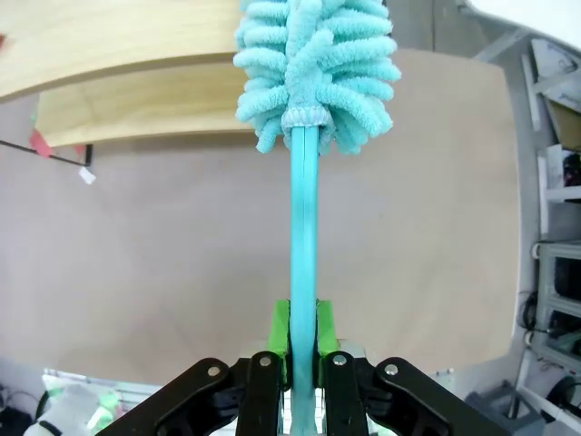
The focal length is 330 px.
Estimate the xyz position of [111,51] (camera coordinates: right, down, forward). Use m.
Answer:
(-0.117, -0.110, 0.168)

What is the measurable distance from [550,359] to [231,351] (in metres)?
1.72

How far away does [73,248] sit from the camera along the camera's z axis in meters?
0.50

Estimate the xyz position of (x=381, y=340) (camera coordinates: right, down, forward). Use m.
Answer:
(0.152, 0.202, 0.537)

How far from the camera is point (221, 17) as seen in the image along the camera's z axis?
0.563ft

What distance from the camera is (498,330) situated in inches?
21.80

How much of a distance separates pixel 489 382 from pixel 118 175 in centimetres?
197.8

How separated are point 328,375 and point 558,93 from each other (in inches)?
81.74

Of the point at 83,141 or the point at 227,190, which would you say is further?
the point at 227,190

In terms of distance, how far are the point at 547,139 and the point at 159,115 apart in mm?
2024

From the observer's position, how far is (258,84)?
122 millimetres

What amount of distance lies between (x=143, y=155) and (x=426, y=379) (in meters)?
0.53

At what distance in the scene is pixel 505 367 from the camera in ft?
4.89

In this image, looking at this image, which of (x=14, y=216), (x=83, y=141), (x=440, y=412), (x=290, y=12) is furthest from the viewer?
(x=14, y=216)

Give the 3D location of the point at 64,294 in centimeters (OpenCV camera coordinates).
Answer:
(-42.9, 13.2, 49.9)

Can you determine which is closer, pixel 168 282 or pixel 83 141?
pixel 83 141

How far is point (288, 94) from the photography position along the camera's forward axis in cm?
11.4

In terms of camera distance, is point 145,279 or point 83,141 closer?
point 83,141

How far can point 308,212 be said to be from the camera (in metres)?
0.12

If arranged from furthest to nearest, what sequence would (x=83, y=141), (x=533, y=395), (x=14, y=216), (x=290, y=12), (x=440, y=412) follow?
(x=533, y=395) > (x=14, y=216) > (x=83, y=141) > (x=290, y=12) > (x=440, y=412)

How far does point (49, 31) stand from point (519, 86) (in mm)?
2062

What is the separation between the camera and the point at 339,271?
0.53 m

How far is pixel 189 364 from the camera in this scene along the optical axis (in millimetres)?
518
